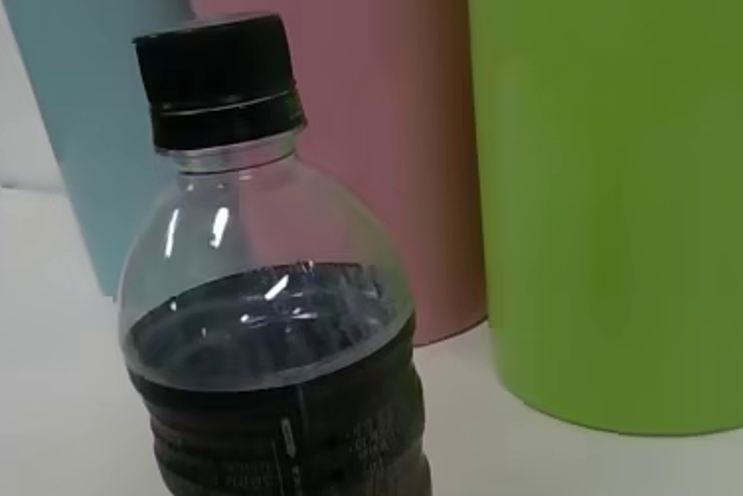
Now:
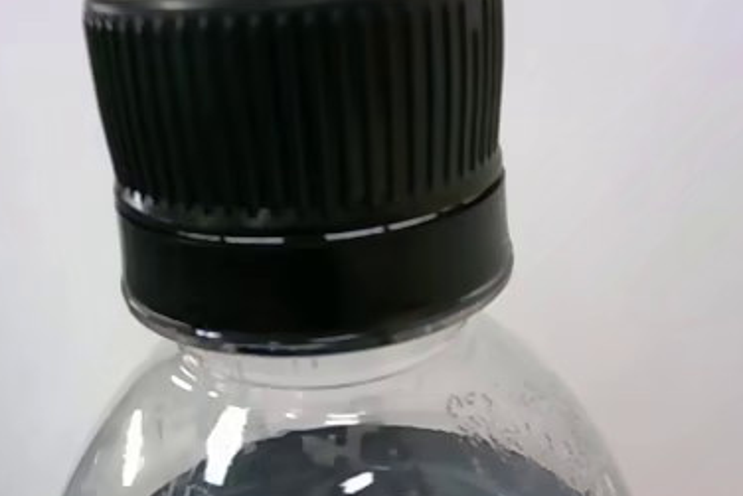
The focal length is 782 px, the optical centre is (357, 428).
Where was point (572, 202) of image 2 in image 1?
out of view
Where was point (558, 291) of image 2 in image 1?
out of view
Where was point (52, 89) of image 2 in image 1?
out of view
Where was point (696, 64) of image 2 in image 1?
out of view
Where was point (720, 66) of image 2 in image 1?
out of view
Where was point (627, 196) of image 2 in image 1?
out of view
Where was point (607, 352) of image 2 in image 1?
out of view
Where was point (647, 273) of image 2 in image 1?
out of view
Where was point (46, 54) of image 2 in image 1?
out of view
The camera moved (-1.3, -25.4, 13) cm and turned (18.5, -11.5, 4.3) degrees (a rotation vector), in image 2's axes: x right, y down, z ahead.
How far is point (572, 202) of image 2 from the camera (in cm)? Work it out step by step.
In image 1: out of view, so can't triangulate
Depth ≈ 31.4 cm
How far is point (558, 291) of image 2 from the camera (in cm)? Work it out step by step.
In image 1: out of view, so can't triangulate
Depth ≈ 33.3 cm
